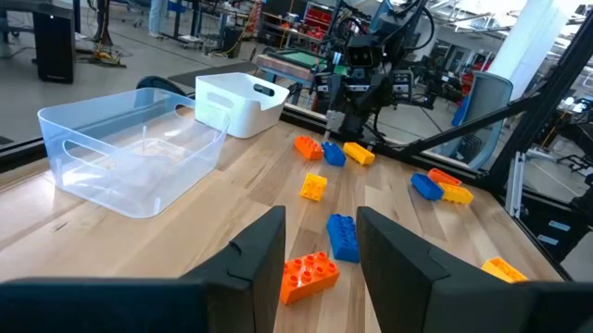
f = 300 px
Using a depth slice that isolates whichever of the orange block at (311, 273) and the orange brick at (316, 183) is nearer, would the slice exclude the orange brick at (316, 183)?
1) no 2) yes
2)
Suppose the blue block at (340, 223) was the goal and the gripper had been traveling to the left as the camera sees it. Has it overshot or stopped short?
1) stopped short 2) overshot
2)
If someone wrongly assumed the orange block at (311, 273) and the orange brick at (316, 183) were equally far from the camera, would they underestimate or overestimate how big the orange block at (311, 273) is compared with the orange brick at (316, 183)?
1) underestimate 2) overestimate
2)
